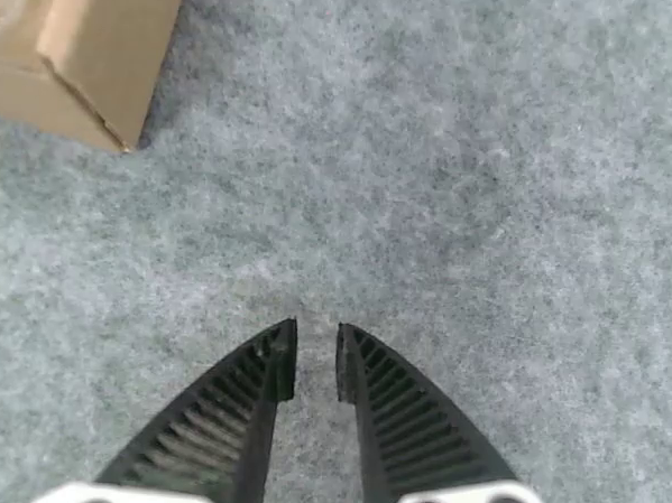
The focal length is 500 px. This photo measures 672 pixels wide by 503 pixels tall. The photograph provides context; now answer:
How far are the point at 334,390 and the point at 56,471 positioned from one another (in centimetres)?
7.3

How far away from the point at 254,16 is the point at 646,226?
13.4 cm

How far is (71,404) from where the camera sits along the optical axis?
0.131 m

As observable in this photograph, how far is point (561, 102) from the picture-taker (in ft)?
0.507

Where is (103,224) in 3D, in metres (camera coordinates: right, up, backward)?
(-0.061, 0.007, -0.135)

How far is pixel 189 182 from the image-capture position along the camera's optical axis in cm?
13.9

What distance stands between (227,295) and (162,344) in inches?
0.82

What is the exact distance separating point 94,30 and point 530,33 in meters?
0.122

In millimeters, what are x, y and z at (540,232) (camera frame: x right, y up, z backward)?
(61, 6, -151)

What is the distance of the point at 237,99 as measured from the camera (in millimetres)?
142

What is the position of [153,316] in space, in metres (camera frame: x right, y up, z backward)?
(-0.048, -0.017, -0.135)

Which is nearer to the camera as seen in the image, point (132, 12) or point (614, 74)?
point (132, 12)

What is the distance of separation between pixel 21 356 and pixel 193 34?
96mm

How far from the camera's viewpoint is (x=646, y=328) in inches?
6.03

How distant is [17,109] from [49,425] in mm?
77

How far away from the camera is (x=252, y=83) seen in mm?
143

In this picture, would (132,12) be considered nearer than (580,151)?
Yes

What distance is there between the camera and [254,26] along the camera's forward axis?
14.4 cm

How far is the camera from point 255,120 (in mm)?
142

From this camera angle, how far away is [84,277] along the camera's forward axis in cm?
13.4
